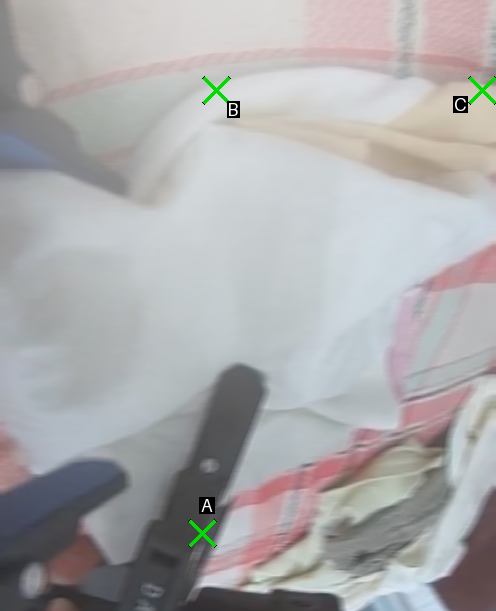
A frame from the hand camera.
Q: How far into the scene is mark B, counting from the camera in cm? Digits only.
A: 10.7
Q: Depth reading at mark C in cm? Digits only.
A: 12.1
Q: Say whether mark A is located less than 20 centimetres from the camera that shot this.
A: Yes.
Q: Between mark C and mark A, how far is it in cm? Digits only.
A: 17.8
